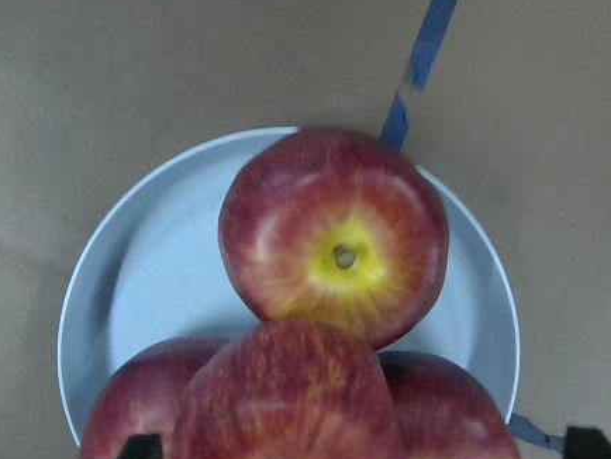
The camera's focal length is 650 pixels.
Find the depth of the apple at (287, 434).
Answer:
That's 152 millimeters.
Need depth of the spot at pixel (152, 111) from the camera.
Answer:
The depth is 263 millimeters.
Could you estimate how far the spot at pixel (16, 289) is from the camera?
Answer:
I'd estimate 273 millimeters.
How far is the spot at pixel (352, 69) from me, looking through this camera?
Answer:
It's 260 millimeters away.
